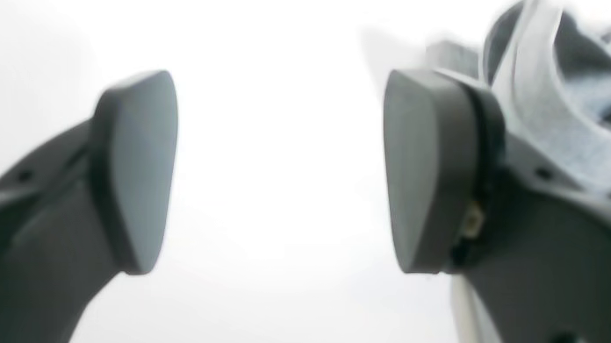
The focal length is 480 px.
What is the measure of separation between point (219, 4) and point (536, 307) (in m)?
0.23

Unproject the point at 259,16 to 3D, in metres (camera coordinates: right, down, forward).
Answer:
(-0.026, -0.088, 0.263)

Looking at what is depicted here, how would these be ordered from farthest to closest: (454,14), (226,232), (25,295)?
1. (454,14)
2. (226,232)
3. (25,295)

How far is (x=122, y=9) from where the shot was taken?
0.790 ft

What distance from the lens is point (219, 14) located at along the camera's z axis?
0.841ft

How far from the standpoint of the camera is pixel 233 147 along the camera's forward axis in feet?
0.78

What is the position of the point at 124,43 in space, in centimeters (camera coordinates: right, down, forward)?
(-9.3, -6.6, 23.6)

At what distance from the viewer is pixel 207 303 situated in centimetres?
21.3

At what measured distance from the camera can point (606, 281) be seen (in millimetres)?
65

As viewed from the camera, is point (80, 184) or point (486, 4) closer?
point (80, 184)

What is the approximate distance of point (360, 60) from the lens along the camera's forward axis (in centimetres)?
27.4

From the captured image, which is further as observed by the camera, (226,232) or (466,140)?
(226,232)

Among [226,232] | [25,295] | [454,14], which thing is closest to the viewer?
[25,295]

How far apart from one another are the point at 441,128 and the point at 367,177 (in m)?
0.17

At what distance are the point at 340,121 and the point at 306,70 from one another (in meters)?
0.03

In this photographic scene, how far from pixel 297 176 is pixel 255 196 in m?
0.02

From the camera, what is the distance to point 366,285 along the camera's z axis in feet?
0.77

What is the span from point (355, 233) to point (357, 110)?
0.07 metres

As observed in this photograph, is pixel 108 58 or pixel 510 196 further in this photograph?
pixel 108 58

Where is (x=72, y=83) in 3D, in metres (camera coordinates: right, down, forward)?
(-0.112, -0.042, 0.223)

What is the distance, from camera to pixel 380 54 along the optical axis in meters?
0.28

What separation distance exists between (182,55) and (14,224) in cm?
19.0

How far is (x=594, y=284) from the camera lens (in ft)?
0.22
